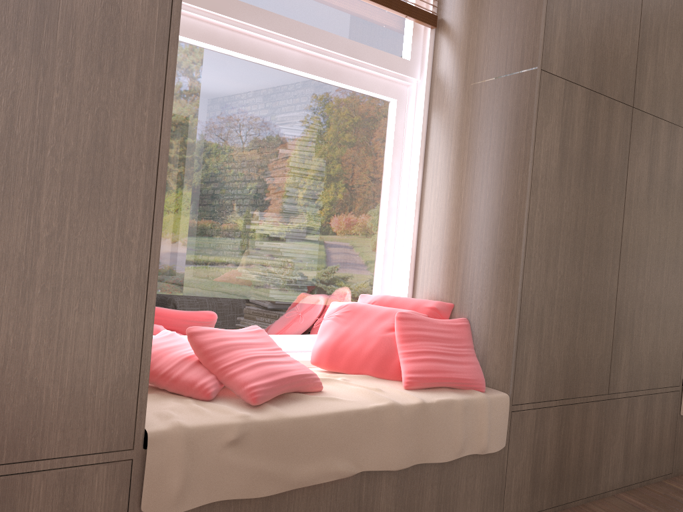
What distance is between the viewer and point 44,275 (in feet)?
4.37

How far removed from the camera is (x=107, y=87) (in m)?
1.39

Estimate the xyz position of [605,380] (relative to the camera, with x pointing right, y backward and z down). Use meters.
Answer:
(1.20, -2.68, 0.56)

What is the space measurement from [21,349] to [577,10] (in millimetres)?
2351

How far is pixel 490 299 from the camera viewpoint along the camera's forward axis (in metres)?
2.40

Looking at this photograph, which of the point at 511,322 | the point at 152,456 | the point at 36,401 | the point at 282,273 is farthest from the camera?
the point at 282,273

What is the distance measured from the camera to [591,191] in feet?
8.35

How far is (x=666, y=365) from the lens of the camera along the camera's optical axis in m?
3.00

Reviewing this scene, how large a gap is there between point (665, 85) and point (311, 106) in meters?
1.74

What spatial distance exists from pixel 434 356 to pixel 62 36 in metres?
1.62

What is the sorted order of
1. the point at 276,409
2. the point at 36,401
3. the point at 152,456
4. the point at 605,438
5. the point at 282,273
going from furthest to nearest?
the point at 605,438
the point at 282,273
the point at 276,409
the point at 152,456
the point at 36,401

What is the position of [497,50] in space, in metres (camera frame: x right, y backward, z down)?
(0.65, -2.47, -0.86)

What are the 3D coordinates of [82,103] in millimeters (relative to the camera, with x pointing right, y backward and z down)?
(-596, -1361, -351)

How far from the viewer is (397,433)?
1.94 metres

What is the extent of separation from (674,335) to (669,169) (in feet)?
2.78

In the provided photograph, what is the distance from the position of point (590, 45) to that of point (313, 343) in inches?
68.2

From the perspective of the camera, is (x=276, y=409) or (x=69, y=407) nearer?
(x=69, y=407)

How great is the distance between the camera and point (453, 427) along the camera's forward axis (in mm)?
2105

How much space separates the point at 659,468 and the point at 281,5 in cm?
287

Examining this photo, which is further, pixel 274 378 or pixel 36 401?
pixel 274 378

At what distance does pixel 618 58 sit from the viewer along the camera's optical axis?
2616 mm

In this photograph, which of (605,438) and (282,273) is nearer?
(282,273)

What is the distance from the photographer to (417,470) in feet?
6.66
